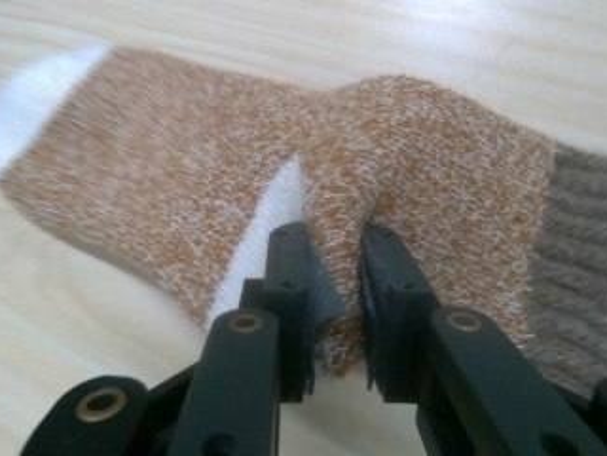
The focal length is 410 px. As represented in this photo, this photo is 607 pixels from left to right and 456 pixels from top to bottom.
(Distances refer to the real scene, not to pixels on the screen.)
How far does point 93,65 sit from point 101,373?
14.3 cm

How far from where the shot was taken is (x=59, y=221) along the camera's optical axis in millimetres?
174

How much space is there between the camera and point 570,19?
184 mm

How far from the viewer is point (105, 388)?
60 millimetres

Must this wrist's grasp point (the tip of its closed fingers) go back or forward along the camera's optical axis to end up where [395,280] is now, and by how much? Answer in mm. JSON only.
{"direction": "back", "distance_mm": 31}

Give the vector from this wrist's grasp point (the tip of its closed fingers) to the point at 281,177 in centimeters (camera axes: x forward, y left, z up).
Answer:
(4.7, 1.4, 2.6)

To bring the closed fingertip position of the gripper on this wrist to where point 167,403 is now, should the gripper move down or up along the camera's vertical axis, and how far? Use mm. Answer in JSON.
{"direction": "down", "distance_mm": 21}

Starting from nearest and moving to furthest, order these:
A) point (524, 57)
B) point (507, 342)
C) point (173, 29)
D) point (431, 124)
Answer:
point (507, 342) → point (431, 124) → point (524, 57) → point (173, 29)

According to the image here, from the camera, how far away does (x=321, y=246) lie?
11.3 centimetres

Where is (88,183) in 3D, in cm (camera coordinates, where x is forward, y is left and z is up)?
(17.8, 9.5, 2.0)

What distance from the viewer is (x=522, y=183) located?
0.156 m

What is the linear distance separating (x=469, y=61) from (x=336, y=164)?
9.5cm

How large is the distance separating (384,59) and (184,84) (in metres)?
0.092

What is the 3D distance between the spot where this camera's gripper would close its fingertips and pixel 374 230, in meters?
0.015

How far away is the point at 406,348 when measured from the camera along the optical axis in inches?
3.12

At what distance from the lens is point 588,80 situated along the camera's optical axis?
17.5 centimetres

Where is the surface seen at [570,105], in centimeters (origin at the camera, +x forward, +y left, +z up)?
(17.2, -11.0, 5.0)

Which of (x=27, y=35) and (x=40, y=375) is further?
(x=27, y=35)

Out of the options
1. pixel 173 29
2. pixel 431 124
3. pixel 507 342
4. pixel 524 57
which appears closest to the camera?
pixel 507 342

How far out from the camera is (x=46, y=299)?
0.169 m

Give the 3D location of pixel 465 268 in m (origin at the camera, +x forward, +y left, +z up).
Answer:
(0.139, -0.054, -0.014)

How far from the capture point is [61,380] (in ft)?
0.520

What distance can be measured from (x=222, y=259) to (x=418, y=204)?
2.91 inches

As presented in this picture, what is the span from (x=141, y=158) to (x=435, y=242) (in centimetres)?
12.7

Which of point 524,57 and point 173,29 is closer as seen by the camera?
point 524,57

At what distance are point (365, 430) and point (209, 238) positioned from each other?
0.090 metres

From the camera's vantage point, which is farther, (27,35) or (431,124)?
(27,35)
